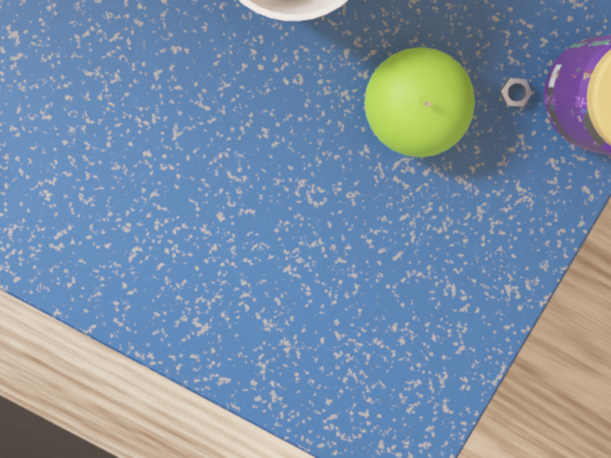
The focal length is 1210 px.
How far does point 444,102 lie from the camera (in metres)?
0.666

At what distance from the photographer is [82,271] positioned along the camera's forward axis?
2.386 ft

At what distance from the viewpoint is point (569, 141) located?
714mm

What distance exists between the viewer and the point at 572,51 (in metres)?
0.694

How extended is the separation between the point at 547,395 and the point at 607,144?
807mm

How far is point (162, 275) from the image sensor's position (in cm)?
72.9

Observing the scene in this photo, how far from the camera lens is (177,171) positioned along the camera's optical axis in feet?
2.368

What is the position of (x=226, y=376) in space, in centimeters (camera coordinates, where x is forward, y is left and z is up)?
(73.8, 4.8, -9.0)

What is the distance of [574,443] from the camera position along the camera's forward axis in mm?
1410

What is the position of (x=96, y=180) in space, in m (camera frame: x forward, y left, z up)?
(0.721, 0.125, 0.029)

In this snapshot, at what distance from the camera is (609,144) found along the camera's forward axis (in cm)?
63.4

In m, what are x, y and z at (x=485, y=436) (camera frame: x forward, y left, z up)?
(1.406, -0.208, -0.241)

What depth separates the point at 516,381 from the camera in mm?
1399

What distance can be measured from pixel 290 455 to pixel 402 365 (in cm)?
68.7
